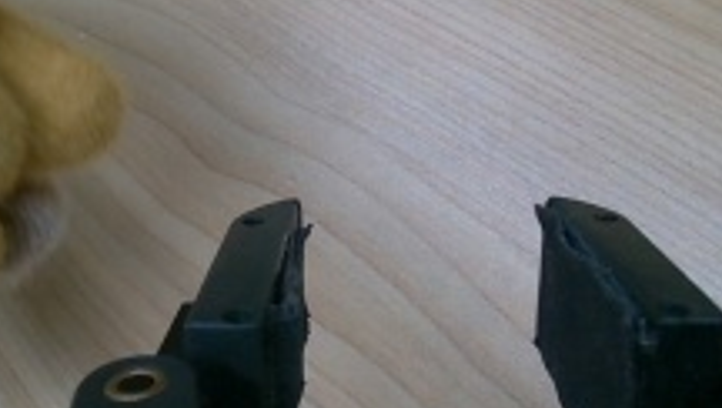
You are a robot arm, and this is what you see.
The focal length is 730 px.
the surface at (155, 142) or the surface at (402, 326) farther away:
surface at (155, 142)
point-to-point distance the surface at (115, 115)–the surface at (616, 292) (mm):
85
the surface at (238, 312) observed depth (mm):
74
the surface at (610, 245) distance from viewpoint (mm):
85
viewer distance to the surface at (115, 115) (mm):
121
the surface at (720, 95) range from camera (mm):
178
